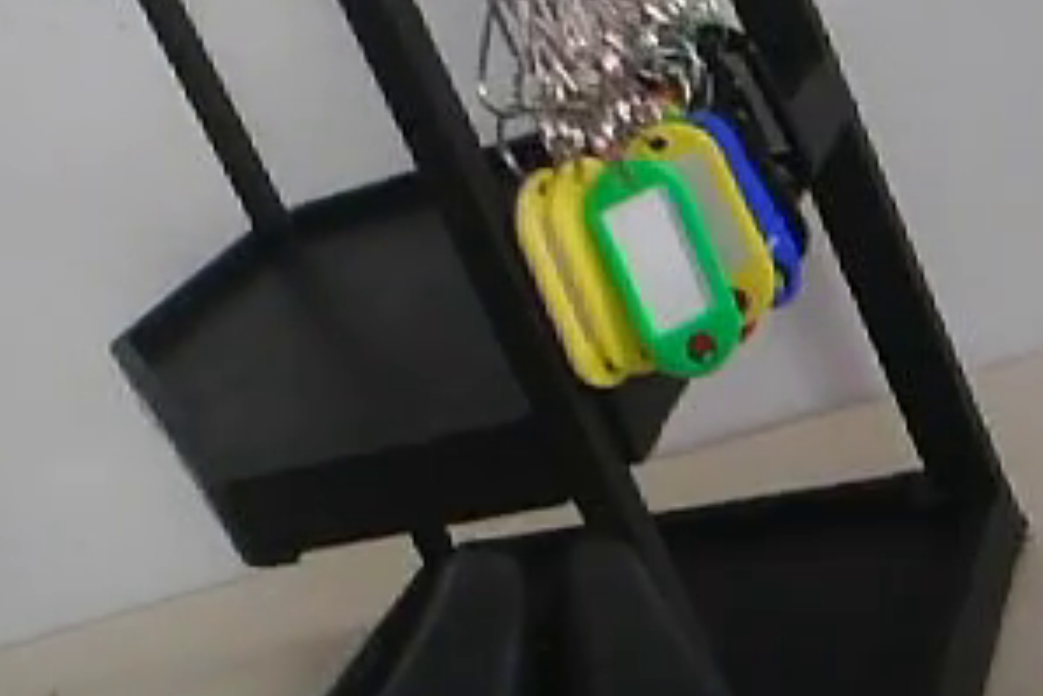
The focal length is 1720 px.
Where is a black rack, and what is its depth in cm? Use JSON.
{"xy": [320, 417], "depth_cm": 42.1}
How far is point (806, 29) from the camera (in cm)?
53.0
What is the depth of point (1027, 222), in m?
0.682
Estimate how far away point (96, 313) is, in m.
0.792
